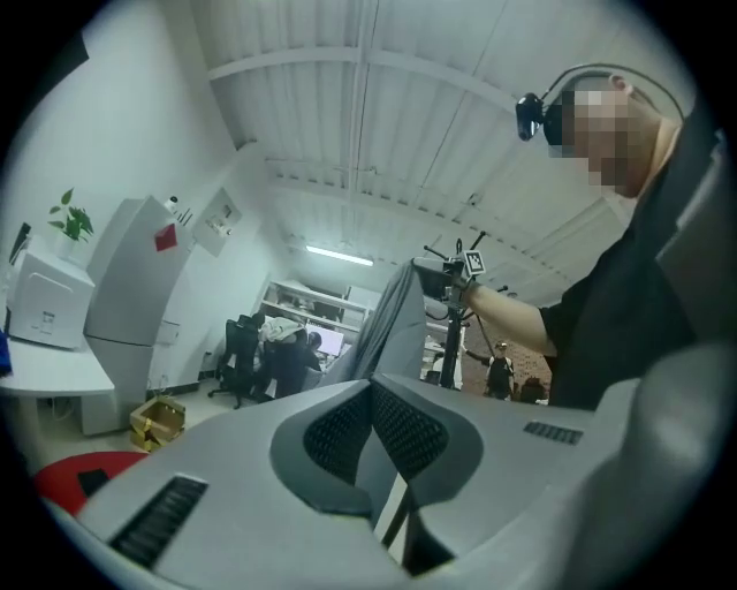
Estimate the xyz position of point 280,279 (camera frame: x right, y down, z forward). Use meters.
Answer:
(-1.831, -0.303, 3.304)

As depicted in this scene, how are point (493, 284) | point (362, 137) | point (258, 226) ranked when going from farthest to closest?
point (493, 284), point (258, 226), point (362, 137)

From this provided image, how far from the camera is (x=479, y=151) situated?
109.1 cm

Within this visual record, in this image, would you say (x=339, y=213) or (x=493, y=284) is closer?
(x=339, y=213)

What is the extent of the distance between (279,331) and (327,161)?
1778mm

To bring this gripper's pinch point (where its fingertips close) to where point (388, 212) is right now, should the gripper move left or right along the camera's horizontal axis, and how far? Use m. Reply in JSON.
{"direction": "right", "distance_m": 0.211}

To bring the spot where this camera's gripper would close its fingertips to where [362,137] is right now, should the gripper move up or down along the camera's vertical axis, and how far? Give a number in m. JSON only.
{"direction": "up", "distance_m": 1.495}

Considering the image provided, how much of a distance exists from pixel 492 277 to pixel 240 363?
3.960m

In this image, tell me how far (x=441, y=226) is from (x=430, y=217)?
178mm

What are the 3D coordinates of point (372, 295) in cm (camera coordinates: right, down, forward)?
(5.9, 3.1, 401.8)

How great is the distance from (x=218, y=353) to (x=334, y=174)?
270.2 cm

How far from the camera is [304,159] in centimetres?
159.1

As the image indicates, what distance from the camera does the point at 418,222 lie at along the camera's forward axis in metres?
1.941

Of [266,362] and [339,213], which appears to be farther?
[339,213]

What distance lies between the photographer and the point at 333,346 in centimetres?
241.1

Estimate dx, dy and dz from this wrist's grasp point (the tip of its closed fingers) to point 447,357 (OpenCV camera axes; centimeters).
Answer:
(28.9, 19.1, 50.2)

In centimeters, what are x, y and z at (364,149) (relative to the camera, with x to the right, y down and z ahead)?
(-5.3, -140.2, 138.5)

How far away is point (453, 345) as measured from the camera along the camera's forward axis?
0.611 meters

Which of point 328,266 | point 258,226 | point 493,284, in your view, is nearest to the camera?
point 258,226

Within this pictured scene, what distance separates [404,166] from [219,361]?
10.752 ft

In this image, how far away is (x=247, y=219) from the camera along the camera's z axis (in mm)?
1749

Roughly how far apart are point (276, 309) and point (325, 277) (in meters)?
1.446

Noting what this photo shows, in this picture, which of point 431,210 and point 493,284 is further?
point 493,284

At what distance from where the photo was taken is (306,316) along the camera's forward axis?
276.2cm

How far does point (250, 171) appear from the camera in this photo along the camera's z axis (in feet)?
4.780

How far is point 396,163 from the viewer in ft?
4.781

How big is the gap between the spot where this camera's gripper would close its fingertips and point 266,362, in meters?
1.643
